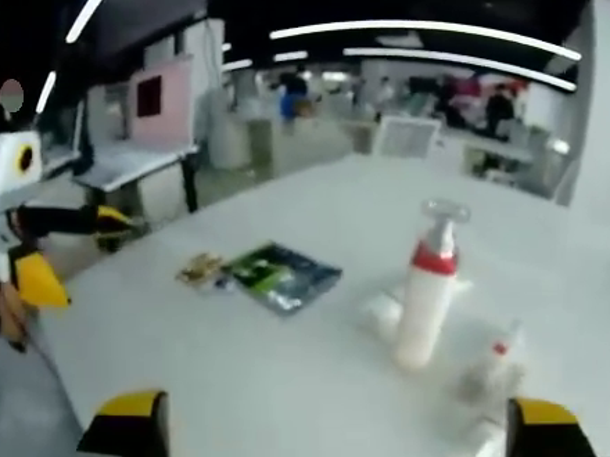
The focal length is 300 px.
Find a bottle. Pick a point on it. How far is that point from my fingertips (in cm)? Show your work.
Where the fingertips would meet: at (361, 383), depth ≈ 12.8 cm
Bottle: at (433, 276), depth ≈ 21.9 cm
Forward = object depth − fingertip depth = 21.9 − 12.8 = 9.1 cm
Right of the fingertips ≈ 6.3 cm
Down from the fingertips ≈ -4.5 cm
Distance = √(forward² + right² + down²) = √(9.1² + 6.3² + (-4.5)²) = 11.9 cm
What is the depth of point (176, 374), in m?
0.257
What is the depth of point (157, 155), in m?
0.562
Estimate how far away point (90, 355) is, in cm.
25.4
